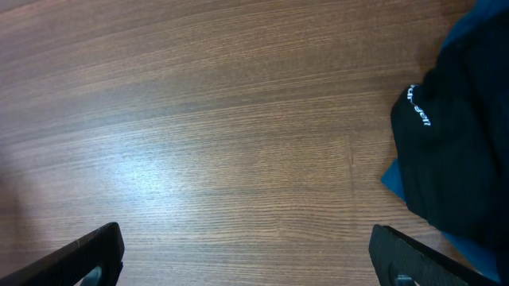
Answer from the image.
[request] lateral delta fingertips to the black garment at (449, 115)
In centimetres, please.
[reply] 16.6 right
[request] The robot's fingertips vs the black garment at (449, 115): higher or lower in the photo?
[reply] lower
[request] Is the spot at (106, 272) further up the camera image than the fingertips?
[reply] no
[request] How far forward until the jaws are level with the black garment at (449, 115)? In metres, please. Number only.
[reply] 0.135
